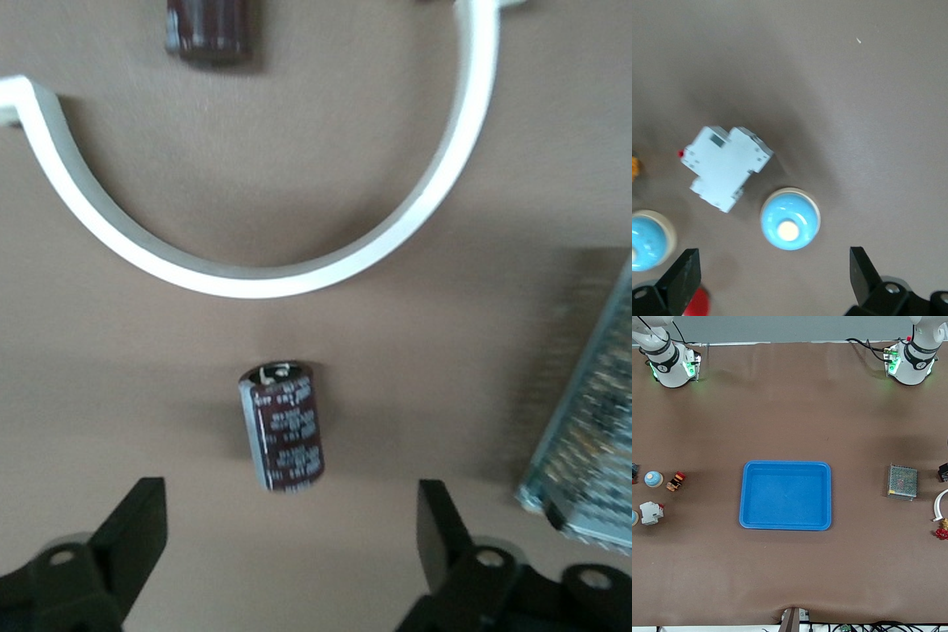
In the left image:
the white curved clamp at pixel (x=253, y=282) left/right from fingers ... Left: 1.5 centimeters
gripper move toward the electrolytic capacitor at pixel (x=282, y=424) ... Left: 0.6 centimeters / up: 1.9 centimeters / forward: 3.7 centimeters
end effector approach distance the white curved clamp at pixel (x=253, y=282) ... 3.0 centimeters
